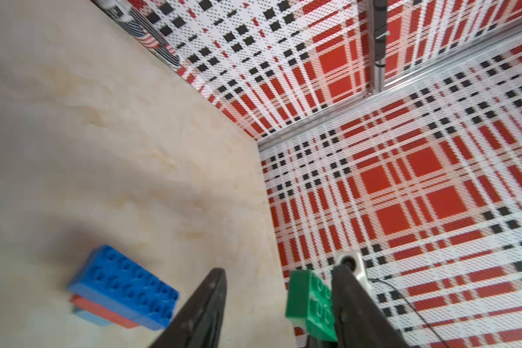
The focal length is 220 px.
Input: To slide the green brick at (308, 307) away from the small dark blue lego brick at (112, 281), which way do I push it, left or right, from the camera's view?
Output: Right
Input: If the camera photo were rotated 360 degrees, which side of the green brick at (308, 307) would the small dark blue lego brick at (112, 281) appear on: left or right?
Output: Left
